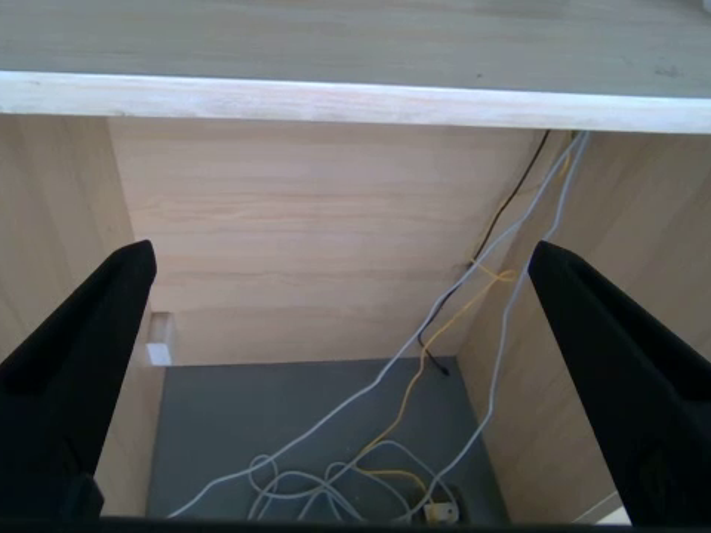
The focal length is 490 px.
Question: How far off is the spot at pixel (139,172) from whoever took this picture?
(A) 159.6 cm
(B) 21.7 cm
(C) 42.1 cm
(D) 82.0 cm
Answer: D

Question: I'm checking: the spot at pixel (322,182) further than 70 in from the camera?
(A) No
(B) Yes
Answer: A

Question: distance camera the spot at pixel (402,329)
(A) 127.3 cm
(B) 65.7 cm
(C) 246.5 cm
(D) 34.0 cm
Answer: A

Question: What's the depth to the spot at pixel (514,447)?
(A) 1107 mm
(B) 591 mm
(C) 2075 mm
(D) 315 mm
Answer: A

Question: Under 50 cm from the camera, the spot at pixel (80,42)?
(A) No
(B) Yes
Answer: B

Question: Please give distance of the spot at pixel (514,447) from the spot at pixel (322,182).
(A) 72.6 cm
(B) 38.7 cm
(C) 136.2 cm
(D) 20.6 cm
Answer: A

